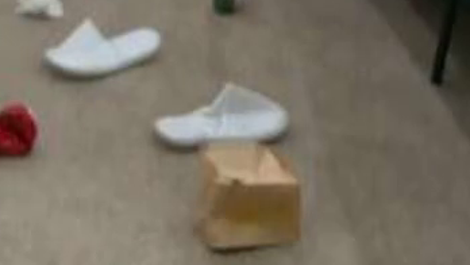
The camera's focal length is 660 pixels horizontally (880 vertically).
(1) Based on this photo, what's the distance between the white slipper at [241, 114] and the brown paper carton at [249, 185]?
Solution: 28.9 centimeters
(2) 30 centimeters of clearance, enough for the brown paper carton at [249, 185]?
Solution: yes
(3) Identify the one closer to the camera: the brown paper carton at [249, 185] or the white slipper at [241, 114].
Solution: the brown paper carton
